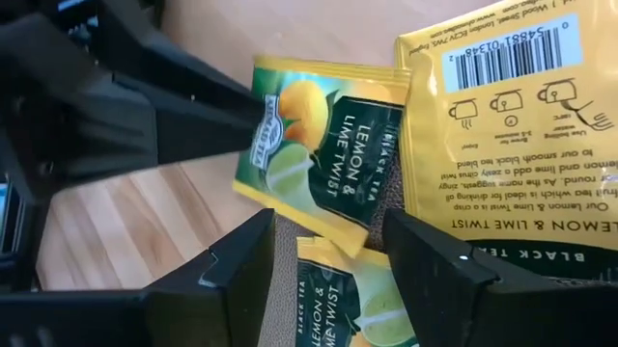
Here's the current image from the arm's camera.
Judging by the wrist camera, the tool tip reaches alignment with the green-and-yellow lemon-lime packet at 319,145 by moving up.
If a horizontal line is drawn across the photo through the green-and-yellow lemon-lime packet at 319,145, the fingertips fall below it.
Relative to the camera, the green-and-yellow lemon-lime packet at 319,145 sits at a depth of 12.6 centimetres.
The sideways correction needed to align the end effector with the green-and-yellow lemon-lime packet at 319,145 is 0.6 centimetres left.
